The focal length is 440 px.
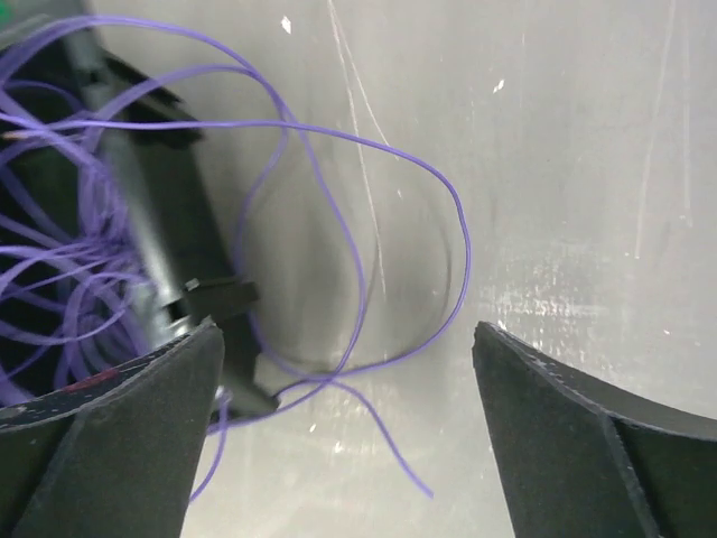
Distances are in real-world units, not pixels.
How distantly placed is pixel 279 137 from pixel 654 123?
184mm

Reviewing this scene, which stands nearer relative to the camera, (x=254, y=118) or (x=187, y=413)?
(x=187, y=413)

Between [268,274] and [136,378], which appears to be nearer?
[136,378]

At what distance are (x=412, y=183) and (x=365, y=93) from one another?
52mm

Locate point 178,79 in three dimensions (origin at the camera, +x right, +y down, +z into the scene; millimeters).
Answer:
(-98, -105, 237)

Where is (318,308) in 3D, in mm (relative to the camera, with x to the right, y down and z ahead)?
(-21, 19, 230)

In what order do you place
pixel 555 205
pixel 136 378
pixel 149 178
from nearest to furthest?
1. pixel 136 378
2. pixel 149 178
3. pixel 555 205

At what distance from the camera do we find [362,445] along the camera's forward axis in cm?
22.9

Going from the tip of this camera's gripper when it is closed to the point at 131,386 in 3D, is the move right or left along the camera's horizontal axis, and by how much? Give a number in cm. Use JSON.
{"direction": "left", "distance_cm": 4.3}

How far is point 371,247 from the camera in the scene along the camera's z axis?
226 mm

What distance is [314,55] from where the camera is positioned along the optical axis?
0.227 m

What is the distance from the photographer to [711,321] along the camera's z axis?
0.206 m

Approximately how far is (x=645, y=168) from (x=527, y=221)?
60 millimetres

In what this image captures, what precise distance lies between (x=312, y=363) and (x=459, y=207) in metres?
0.111

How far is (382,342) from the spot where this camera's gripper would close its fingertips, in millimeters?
80

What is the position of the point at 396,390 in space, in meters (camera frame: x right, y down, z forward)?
(0.019, 0.061, 0.226)

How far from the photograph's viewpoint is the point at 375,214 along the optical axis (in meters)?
0.225

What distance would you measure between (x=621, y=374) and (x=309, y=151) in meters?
0.191

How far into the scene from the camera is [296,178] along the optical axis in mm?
230

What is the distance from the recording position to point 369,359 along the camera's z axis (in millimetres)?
227

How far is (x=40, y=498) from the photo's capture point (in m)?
0.063

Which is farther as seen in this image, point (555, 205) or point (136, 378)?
point (555, 205)

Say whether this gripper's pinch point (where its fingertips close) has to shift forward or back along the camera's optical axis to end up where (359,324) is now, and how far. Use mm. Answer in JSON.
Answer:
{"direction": "forward", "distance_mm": 78}

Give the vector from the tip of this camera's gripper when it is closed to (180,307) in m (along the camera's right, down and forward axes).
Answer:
(-0.060, -0.008, 0.009)

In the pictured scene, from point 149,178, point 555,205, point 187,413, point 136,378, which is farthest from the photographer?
point 555,205

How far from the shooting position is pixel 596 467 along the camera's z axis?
0.075 meters

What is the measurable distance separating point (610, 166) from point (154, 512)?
22.8 centimetres
